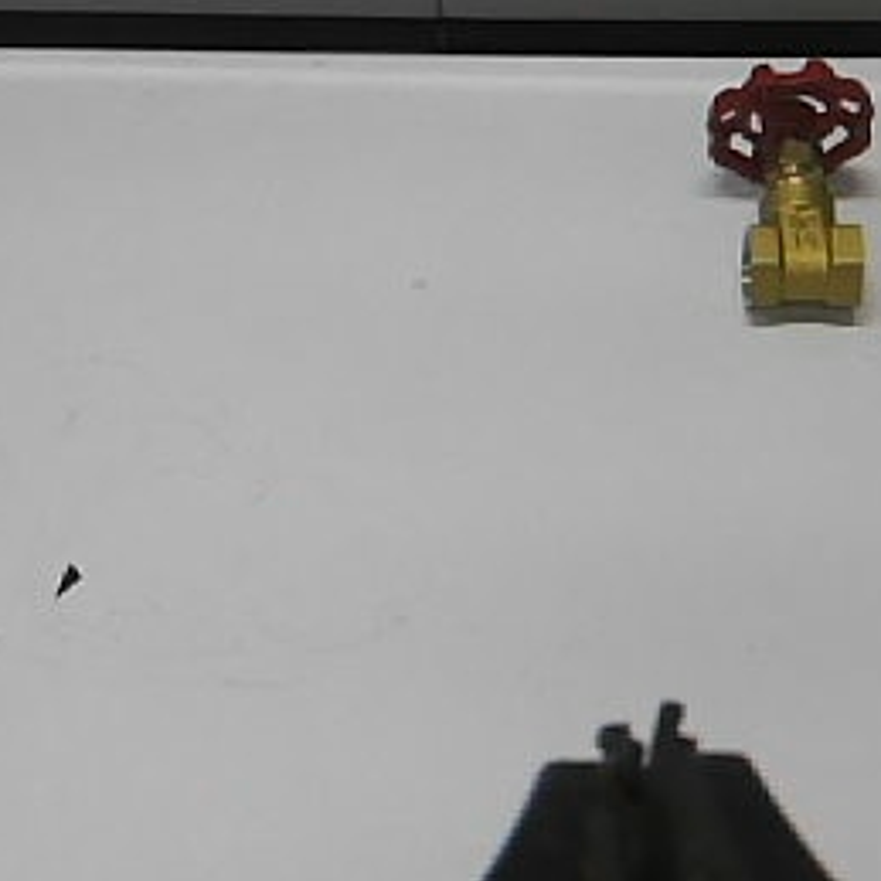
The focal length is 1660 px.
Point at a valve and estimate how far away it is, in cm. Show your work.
Position in the image: (780, 127)
Edge pixels: (790, 73), (790, 318)
Span in pixels = 318 - 73 = 245 px
Real span ~ 7.3 cm
Distance = focal length * real span / span in pixels = 1660 * 7.3 / 245 = 49.5 cm
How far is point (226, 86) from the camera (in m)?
0.558
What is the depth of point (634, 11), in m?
0.574
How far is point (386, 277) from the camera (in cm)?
50.0
